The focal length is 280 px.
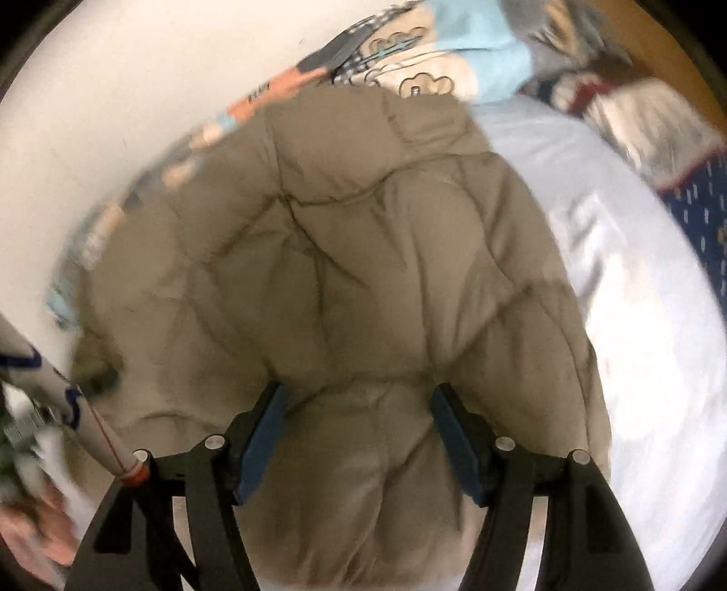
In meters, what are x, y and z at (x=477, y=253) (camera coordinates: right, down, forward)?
(0.054, -0.028, 0.117)

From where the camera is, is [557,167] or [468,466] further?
[557,167]

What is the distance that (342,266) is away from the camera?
0.403ft

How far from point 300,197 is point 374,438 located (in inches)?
4.70

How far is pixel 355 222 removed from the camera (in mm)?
125

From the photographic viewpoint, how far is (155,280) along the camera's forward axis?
14.4 cm

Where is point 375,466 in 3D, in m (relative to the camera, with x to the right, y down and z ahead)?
(0.007, 0.061, 0.101)

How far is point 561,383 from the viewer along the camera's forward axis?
0.284 ft

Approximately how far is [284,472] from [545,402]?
11.0 cm

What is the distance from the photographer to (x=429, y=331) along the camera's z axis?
0.380 ft

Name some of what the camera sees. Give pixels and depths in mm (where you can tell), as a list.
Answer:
- navy starred pillow [700,218]
- jacket [363,227]: 123 mm

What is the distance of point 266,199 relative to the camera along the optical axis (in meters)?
0.137

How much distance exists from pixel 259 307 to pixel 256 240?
0.123ft

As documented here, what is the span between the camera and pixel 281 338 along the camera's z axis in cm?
12.2

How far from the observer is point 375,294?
0.390 feet

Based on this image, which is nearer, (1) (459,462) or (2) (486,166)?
(1) (459,462)

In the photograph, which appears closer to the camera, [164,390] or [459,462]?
[459,462]

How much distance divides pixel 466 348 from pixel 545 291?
4.5 centimetres
